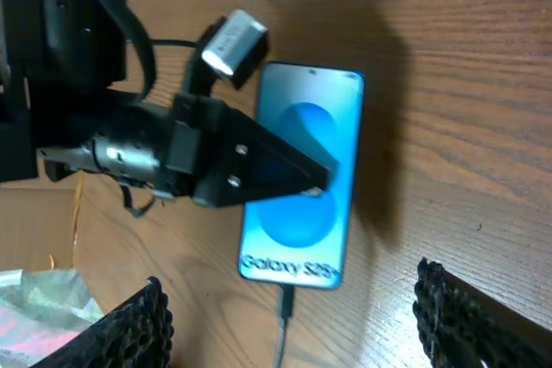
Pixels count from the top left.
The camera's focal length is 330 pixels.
**From the tips of the fingers, how far forward along the approach axis is the phone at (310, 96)?
A: 16 centimeters
B: 10 centimeters
C: 25 centimeters**
A

**How much up or down, in gripper terms, separates the jaws' aim from the phone?
A: 3 centimeters down
B: 3 centimeters up**
B

**left or right to line up w/ the phone?
A: right
B: left**
A

